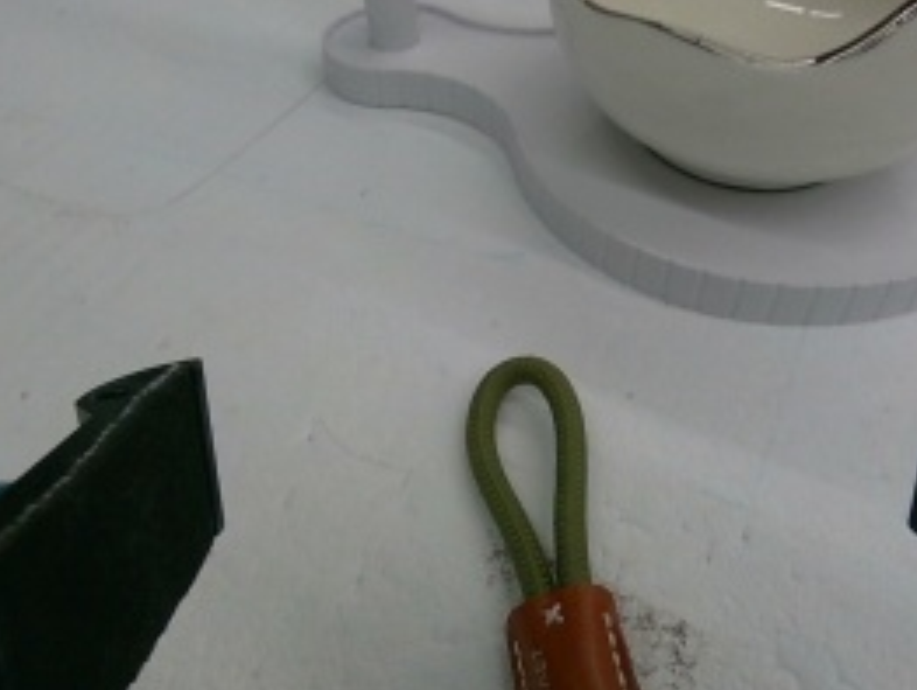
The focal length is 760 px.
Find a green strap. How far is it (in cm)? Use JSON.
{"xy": [523, 369], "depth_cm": 20.0}
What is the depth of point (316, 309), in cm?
22.3
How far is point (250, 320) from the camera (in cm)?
22.1
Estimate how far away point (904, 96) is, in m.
0.178
